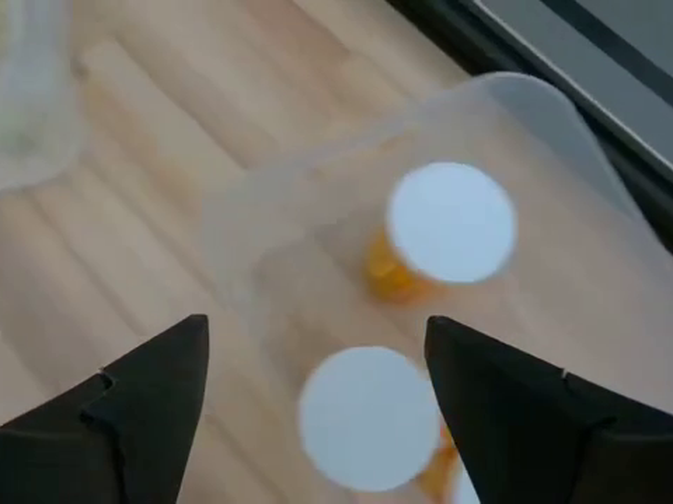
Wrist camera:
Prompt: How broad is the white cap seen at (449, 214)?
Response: The white cap seen at (449, 214) measures 4.5 centimetres across.

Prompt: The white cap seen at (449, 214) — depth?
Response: The distance from the camera to the white cap seen at (449, 214) is 16.0 centimetres.

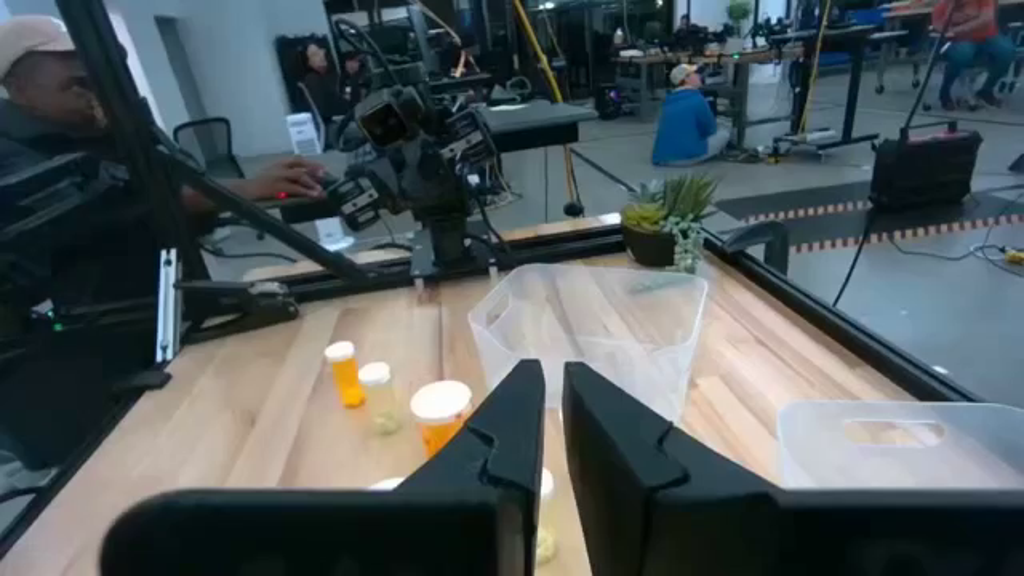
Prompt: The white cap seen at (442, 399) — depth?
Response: The distance from the camera to the white cap seen at (442, 399) is 38.0 centimetres.

